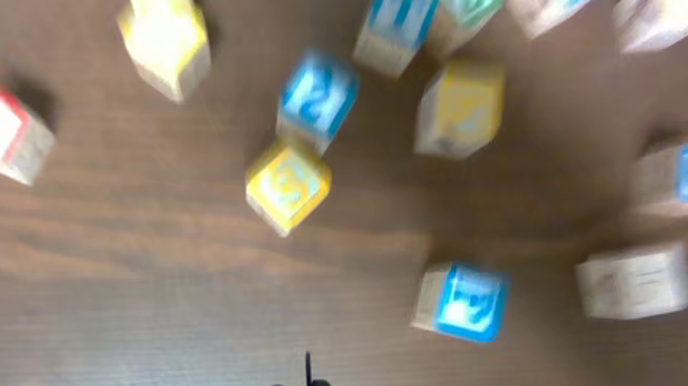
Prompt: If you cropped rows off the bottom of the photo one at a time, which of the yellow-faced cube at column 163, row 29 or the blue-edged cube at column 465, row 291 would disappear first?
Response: The blue-edged cube

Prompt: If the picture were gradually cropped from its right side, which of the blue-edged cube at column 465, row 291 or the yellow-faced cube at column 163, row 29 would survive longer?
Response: The yellow-faced cube

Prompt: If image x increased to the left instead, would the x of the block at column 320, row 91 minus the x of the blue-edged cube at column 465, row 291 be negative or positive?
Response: Positive

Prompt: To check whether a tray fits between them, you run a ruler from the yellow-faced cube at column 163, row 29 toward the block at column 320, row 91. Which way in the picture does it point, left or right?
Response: Right

